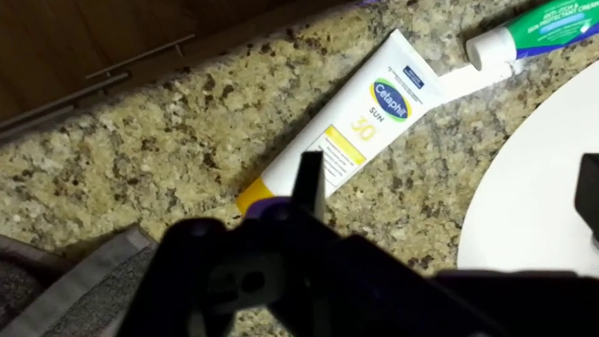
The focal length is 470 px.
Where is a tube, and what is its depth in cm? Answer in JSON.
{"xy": [390, 92], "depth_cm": 31.0}
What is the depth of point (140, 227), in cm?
34.4
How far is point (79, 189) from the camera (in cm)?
33.1
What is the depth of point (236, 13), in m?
1.096
